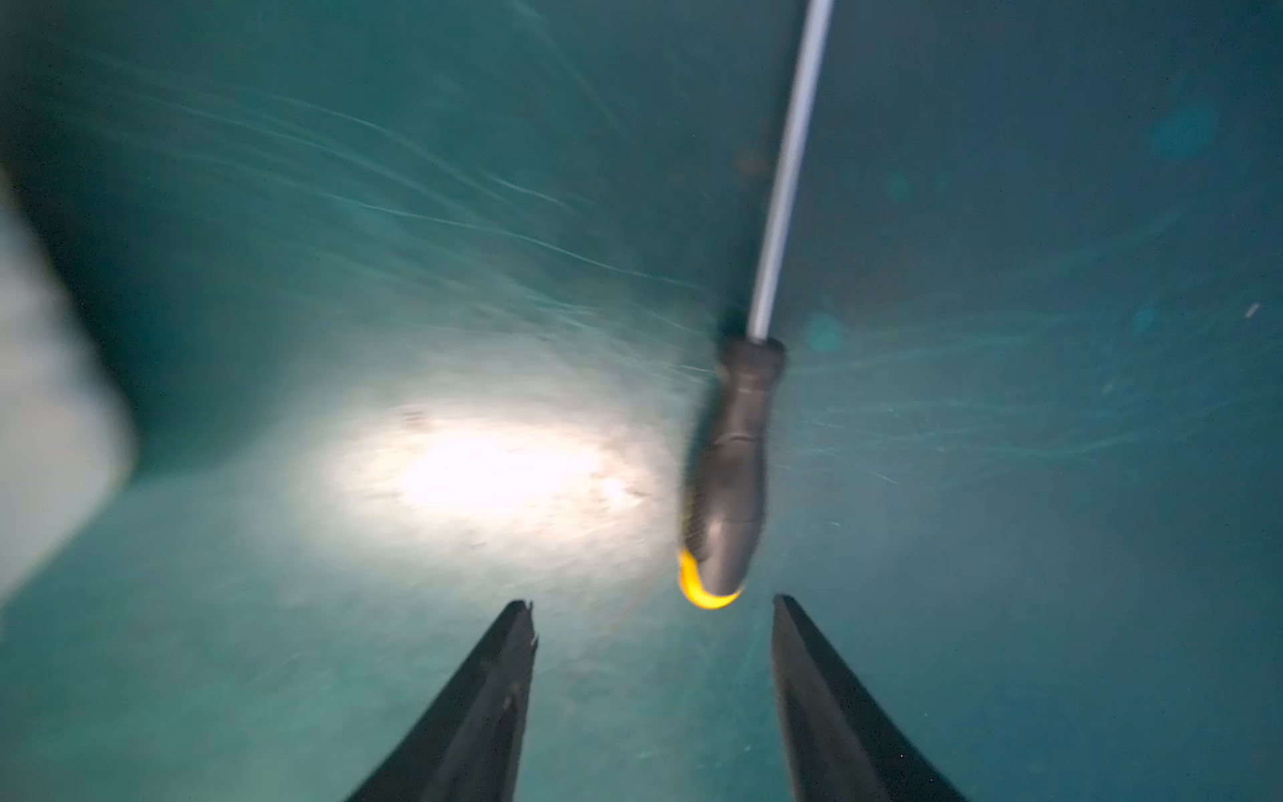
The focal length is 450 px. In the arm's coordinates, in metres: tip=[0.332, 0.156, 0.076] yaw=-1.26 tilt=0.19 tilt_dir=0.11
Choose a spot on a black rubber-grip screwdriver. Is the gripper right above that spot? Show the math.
Black rubber-grip screwdriver: pixel (728, 477)
Where the gripper would land: (646, 482)
Gap right in the image ~ 0.024 m
Gap up in the image ~ 0.013 m
Image right, in the arm's axes = (cos(yaw), sin(yaw)) = (cos(-1.26), sin(-1.26)) = (0.306, -0.952)
Image up, in the arm's axes = (-sin(yaw), cos(yaw)) = (0.952, 0.306)
Move = gap right * image right + gap up * image up = 0.024 * (0.306, -0.952) + 0.013 * (0.952, 0.306) = (0.020, -0.019) m
New position = tip + move = (0.332, 0.156) + (0.020, -0.019) = (0.352, 0.137) m
Distance to move = sqrt(0.020**2 + (-0.019)**2) = 0.028 m
Lined up (within 0.02 m)? 0.028 >= 0.02, so no
